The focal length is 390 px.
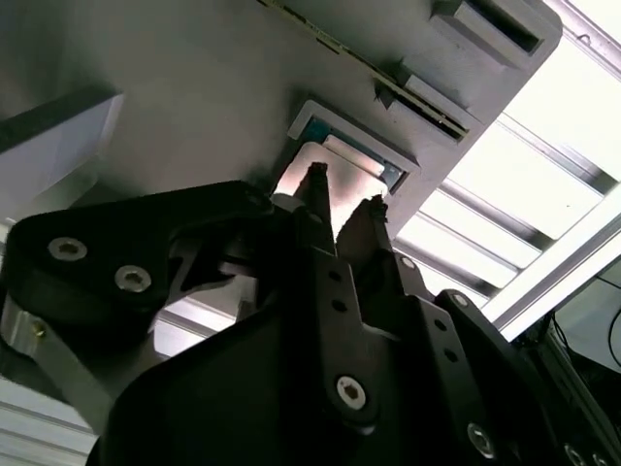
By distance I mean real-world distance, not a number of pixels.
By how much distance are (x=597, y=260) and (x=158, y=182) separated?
0.776ft

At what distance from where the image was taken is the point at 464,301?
0.376 feet

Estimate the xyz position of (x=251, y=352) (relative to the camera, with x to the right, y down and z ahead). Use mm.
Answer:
(-11, 23, 71)

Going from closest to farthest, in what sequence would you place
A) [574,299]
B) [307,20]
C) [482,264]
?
[307,20]
[482,264]
[574,299]

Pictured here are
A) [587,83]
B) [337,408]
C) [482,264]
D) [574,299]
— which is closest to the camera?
[337,408]

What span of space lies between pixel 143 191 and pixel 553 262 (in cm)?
22.2

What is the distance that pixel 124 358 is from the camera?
2.63 inches

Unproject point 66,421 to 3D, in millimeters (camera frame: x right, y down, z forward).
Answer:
(-196, 154, 308)

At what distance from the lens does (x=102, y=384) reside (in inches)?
2.39

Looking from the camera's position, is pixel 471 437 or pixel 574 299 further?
pixel 574 299

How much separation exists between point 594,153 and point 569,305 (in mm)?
1199

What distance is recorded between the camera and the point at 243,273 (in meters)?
0.109

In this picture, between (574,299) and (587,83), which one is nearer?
(587,83)

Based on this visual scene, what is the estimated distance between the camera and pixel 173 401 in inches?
2.22

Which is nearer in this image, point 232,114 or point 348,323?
point 348,323

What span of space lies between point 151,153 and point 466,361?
0.156 m

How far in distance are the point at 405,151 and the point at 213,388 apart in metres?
0.139

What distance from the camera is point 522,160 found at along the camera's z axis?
18.2cm

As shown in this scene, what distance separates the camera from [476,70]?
15.4 centimetres

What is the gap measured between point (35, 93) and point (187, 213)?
126 millimetres

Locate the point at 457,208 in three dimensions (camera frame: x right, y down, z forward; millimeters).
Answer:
(76, -12, 197)

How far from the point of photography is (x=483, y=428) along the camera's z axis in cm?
6.8

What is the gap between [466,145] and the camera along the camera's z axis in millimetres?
171
